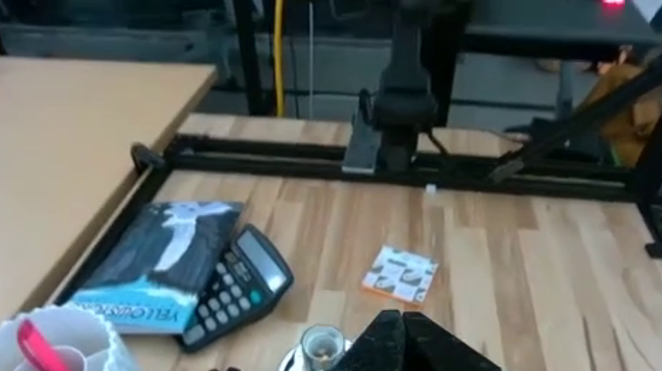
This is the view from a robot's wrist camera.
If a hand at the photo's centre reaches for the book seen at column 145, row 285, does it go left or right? left
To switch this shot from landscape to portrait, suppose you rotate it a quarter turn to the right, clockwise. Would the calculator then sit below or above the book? below
